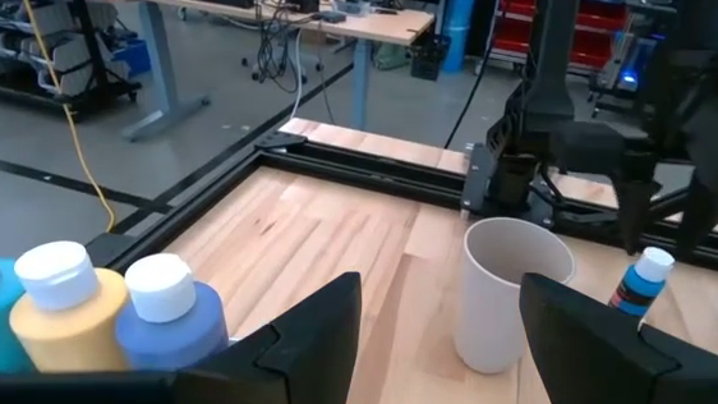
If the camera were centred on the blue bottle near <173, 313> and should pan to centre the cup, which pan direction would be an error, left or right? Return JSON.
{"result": "left"}
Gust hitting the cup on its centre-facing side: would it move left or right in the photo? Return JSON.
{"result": "right"}
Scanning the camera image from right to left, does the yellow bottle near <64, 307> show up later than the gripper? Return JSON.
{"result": "yes"}
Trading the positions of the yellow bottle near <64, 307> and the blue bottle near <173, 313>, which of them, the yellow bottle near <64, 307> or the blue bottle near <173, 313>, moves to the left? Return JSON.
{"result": "the blue bottle"}
